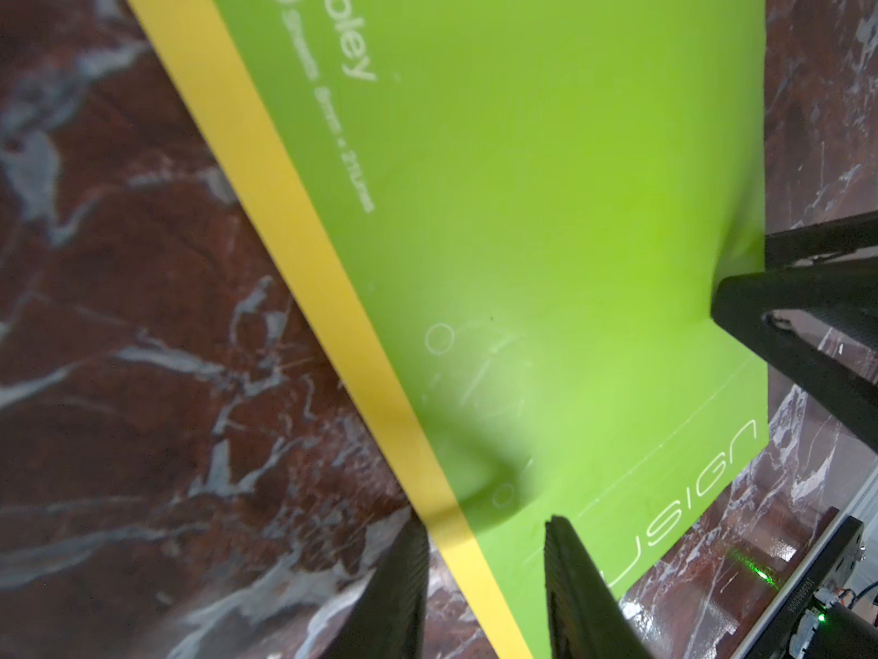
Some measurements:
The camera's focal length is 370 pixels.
Is the gripper to the left of the green notebook at (x=534, y=228) in the image?
Answer:
yes
